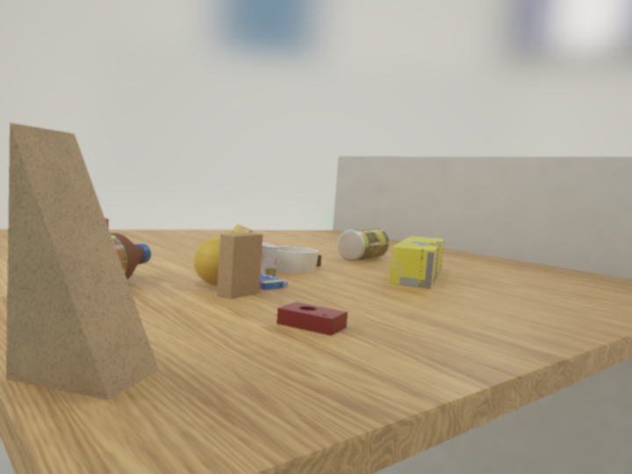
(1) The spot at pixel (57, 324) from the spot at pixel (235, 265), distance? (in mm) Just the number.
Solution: 309
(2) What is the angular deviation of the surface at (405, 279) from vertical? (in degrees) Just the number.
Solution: 0
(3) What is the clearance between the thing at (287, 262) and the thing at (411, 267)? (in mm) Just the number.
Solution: 132
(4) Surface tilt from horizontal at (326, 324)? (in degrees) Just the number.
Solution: 89
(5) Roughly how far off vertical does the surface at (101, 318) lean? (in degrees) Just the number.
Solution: 25
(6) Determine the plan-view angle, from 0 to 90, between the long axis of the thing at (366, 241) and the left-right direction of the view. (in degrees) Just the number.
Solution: 56
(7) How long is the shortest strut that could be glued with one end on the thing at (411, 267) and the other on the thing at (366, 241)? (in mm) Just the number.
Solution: 67
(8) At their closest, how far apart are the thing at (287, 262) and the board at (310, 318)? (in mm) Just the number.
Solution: 285
